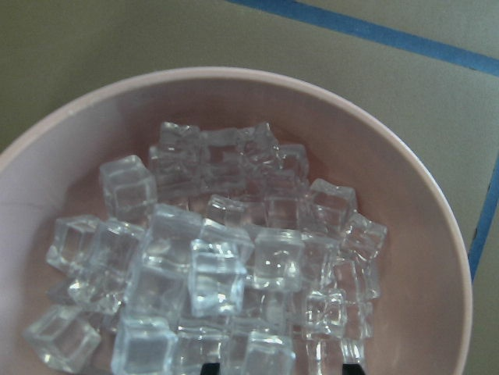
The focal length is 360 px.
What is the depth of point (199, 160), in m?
0.17
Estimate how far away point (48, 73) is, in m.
0.20
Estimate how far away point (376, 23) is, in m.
0.22
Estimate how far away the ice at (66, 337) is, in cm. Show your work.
Actual size ≈ 2.6 cm
Opposite edges: (41, 360), (85, 321)
Size in the image = sqrt((85 - 41)^2 + (360 - 321)^2) = 59 px
Depth = focal length * actual size / size in the image = 360 * 2.6 / 59 = 15.9 cm
